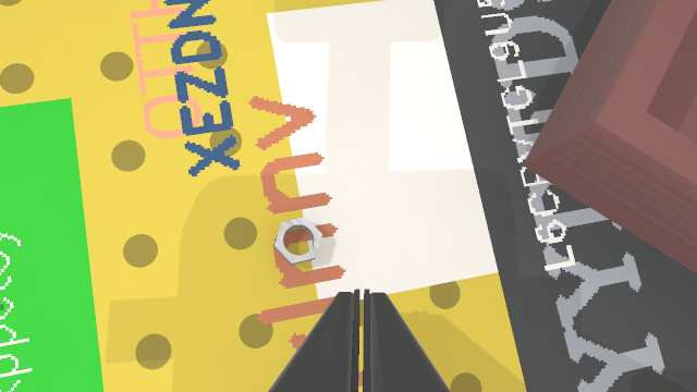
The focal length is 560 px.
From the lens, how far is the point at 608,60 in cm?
12.5

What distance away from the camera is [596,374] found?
0.133 metres

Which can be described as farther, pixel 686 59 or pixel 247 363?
pixel 686 59

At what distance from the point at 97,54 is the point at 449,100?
0.087m

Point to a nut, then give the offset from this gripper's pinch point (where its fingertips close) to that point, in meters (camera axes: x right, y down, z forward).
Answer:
[306,227], offset (-0.012, -0.016, 0.017)

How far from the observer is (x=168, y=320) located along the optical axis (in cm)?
12.3

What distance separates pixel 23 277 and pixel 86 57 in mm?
53

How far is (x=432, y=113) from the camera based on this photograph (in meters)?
0.141

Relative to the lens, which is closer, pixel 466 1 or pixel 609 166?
pixel 609 166

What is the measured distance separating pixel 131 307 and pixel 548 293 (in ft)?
0.320

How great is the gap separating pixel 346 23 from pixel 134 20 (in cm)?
5.2

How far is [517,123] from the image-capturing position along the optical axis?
0.471 ft

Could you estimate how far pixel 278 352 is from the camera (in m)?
0.125

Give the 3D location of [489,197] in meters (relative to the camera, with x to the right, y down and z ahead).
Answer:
(0.035, 0.000, 0.139)

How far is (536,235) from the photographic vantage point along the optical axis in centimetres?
13.8

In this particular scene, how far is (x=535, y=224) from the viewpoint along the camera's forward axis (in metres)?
0.139

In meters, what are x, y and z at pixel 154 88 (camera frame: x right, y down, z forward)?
(-0.047, -0.026, 0.133)
